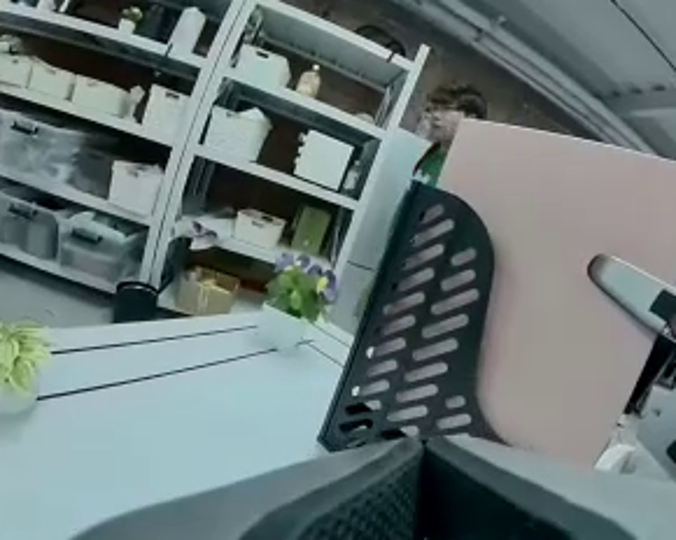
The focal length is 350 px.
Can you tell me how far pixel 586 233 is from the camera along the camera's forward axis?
241mm

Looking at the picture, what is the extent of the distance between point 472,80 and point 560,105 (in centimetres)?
89.6

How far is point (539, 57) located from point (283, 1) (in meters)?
1.980

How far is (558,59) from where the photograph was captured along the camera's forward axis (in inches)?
99.84

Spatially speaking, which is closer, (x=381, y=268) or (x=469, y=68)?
(x=381, y=268)

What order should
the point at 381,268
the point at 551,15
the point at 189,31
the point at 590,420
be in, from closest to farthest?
the point at 590,420, the point at 381,268, the point at 189,31, the point at 551,15

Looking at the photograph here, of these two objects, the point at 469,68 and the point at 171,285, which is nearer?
the point at 171,285

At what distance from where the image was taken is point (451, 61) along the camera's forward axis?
2526mm

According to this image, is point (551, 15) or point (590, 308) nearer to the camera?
point (590, 308)

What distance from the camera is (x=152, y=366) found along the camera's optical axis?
0.443 metres

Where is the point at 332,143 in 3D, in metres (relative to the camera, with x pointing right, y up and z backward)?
(-0.048, 0.715, -1.943)

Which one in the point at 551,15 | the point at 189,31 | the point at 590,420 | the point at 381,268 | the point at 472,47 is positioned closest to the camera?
the point at 590,420

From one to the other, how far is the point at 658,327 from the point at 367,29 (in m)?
2.151

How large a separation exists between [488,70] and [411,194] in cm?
299.9

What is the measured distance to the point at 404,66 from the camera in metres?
1.849

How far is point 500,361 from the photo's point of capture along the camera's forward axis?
0.916 ft

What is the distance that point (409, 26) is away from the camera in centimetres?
241.4

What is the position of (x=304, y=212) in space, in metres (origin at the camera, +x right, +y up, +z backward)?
(-0.220, 0.363, -2.266)

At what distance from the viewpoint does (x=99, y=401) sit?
13.72 inches

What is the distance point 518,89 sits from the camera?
2644 millimetres

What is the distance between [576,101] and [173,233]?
125.24 inches

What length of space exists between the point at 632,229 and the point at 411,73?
6.546 feet

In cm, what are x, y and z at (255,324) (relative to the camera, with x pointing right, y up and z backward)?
(-15.6, -10.2, -66.6)
